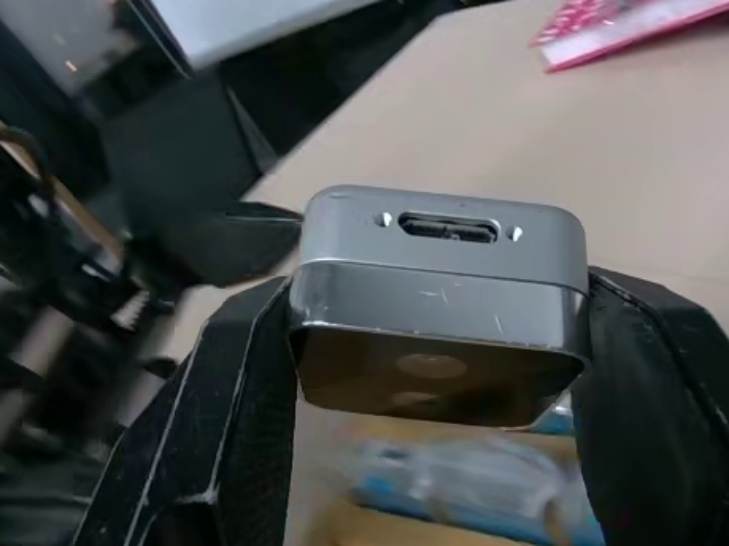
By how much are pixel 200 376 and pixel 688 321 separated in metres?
0.055

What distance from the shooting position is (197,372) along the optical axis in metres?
0.069

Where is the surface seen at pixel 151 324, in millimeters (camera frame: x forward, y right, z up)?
(197, -66, -16)

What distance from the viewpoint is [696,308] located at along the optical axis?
7.4 centimetres

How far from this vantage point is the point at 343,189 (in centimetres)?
9.1

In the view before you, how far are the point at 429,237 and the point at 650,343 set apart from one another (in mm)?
32

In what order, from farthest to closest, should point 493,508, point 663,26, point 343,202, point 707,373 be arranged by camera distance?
point 663,26, point 493,508, point 343,202, point 707,373

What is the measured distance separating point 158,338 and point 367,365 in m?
0.130

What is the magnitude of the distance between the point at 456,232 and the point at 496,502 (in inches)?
6.22

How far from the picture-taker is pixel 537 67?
588 mm

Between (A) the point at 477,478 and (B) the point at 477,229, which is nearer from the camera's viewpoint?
(B) the point at 477,229

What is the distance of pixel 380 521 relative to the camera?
0.801ft

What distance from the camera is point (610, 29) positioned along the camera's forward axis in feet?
1.602

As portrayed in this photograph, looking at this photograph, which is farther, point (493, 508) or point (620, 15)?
point (620, 15)

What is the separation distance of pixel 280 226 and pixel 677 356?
11.8 cm

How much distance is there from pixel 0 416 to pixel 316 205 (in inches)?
4.71

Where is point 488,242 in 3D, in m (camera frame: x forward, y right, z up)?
(0.089, 0.018, 0.004)

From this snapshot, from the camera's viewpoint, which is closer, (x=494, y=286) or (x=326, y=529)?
(x=494, y=286)

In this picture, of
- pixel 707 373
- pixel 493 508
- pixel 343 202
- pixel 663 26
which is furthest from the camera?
pixel 663 26

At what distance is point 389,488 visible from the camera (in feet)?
0.796

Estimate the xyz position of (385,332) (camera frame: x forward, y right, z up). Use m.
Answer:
(0.083, 0.003, -0.008)

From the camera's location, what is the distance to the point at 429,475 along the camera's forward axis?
0.775ft

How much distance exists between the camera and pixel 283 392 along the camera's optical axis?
0.085m
